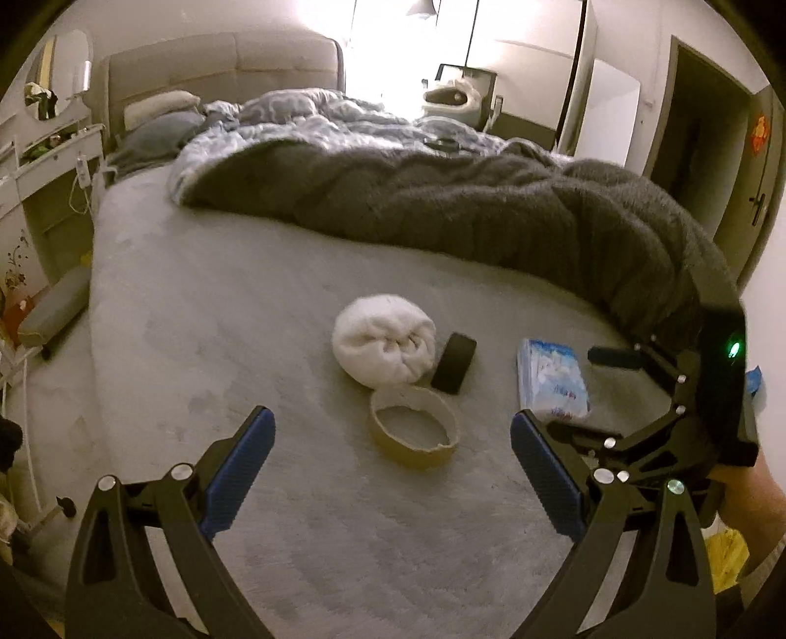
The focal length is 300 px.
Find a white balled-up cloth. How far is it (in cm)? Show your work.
Position in the image: (383, 344)
Edges: (331, 347), (436, 336)
Size in the image = √((436 − 331)² + (347 − 336)²) = 106 px
Actual size ≈ 6.9 cm
Distance = focal length × actual size ÷ size in the image = 300 × 6.9 ÷ 106 = 19.5 cm
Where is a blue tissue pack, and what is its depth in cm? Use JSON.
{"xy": [553, 379], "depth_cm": 19.5}
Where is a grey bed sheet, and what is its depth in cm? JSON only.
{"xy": [246, 320], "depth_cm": 23.0}
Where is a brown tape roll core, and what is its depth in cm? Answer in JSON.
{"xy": [415, 433], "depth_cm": 17.7}
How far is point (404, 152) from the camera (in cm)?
38.3
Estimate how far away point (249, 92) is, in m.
1.124
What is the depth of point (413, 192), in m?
0.320
